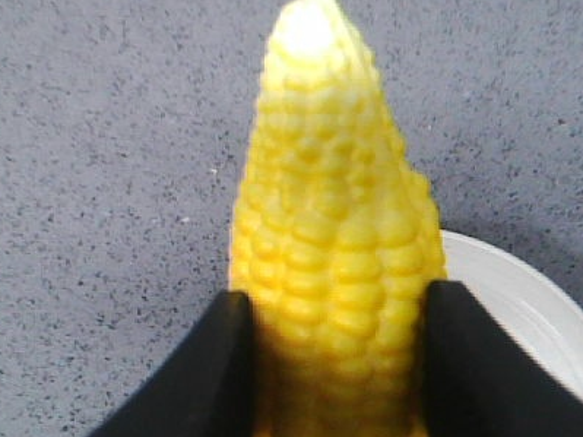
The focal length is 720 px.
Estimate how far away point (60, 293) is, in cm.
35.3
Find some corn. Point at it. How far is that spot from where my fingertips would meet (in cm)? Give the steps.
Where the fingertips would meet: at (336, 334), depth ≈ 12.0 cm
Corn: at (338, 243), depth ≈ 10.7 cm
Ahead = object depth - fingertip depth = 10.7 - 12.0 = -1.3 cm
Right of the fingertips ≈ 0.0 cm
Down from the fingertips ≈ -1.7 cm
Total distance = √(ahead² + right² + down²) = √((-1.3)² + 0.0² + (-1.7)²) = 2.1 cm
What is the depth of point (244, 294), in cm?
11.3
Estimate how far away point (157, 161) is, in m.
0.373
